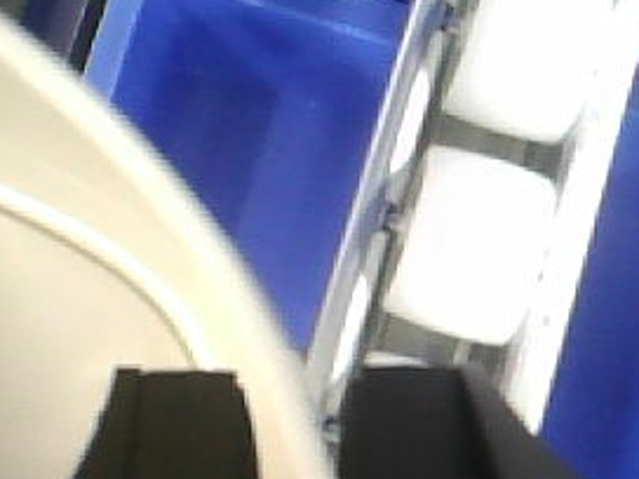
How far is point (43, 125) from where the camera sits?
0.458ft

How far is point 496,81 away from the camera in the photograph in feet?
0.65

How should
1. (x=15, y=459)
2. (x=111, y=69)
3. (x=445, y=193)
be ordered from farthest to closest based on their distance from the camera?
1. (x=111, y=69)
2. (x=445, y=193)
3. (x=15, y=459)

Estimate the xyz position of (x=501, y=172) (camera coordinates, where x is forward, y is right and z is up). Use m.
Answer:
(0.195, 0.030, 0.011)

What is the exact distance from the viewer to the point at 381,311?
20.4 centimetres

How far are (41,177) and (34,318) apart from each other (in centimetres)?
2.3

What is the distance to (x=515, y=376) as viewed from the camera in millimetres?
206

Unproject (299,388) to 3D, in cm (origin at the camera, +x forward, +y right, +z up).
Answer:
(11.5, -0.2, -1.4)

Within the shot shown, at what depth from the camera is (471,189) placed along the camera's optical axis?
19.3cm

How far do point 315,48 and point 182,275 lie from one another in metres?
0.47

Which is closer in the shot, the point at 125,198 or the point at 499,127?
the point at 125,198

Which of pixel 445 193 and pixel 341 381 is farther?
pixel 341 381

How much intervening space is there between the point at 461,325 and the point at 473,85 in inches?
1.61

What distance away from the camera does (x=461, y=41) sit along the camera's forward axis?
0.20 meters

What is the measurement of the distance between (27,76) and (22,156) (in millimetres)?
31

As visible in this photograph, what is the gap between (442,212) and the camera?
19.4cm

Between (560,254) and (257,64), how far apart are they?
47.7cm

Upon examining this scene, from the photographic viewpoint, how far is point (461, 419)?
0.354 ft

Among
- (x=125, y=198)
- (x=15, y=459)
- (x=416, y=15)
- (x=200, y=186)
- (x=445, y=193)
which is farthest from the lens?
(x=200, y=186)

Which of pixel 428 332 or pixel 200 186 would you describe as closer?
pixel 428 332

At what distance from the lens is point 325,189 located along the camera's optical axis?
2.067 ft

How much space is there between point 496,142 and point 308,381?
71mm

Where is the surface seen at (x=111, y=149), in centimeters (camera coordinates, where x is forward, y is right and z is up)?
(11.9, -2.1, 0.9)
